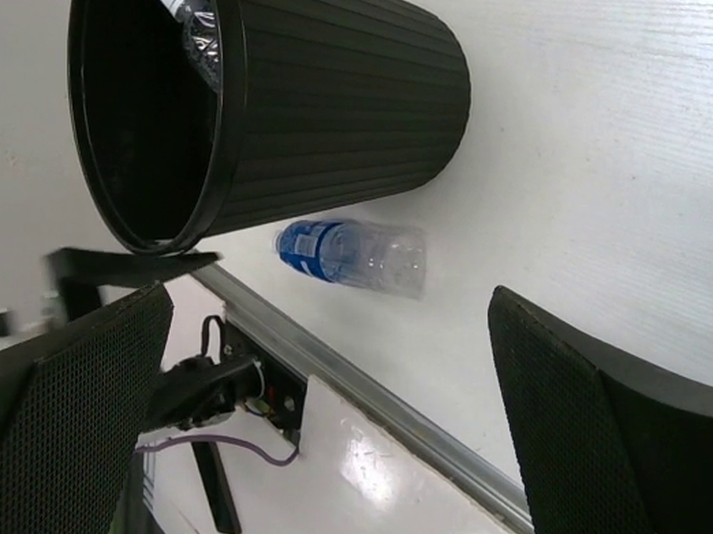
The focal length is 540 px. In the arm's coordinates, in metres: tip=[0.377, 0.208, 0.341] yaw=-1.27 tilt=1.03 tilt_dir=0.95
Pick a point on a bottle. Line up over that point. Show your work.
Bottle: pixel (365, 256)
Going straight down, the gripper lands at: (673, 213)
Offset right in the image: about -0.299 m
Offset up in the image: about -0.070 m
Image right, in the arm's axes = (cos(yaw), sin(yaw)) = (cos(-1.27), sin(-1.27)) = (0.296, -0.955)
Image up, in the arm's axes = (-sin(yaw), cos(yaw)) = (0.955, 0.296)
Move = offset right * image right + offset up * image up = -0.299 * (0.296, -0.955) + (-0.070) * (0.955, 0.296) = (-0.155, 0.265) m
Goal = tip + move = (0.377, 0.208) + (-0.155, 0.265) = (0.222, 0.473) m
Length of the move = sqrt((-0.155)^2 + 0.265^2) = 0.307 m
Lined up to begin with (within 0.02 m)? 0.307 >= 0.02, so no
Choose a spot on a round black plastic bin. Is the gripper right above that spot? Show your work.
Round black plastic bin: pixel (340, 107)
Going straight down, the gripper lands at: (673, 213)
Offset right in the image: about -0.155 m
Offset up in the image: about 0.070 m
Image right, in the arm's axes = (cos(yaw), sin(yaw)) = (cos(-1.27), sin(-1.27)) = (0.296, -0.955)
Image up, in the arm's axes = (-sin(yaw), cos(yaw)) = (0.955, 0.296)
Move = offset right * image right + offset up * image up = -0.155 * (0.296, -0.955) + 0.070 * (0.955, 0.296) = (0.021, 0.169) m
Goal = tip + move = (0.377, 0.208) + (0.021, 0.169) = (0.398, 0.377) m
Length of the move = sqrt(0.021^2 + 0.169^2) = 0.170 m
Lined up (within 0.02 m)? 0.170 >= 0.02, so no
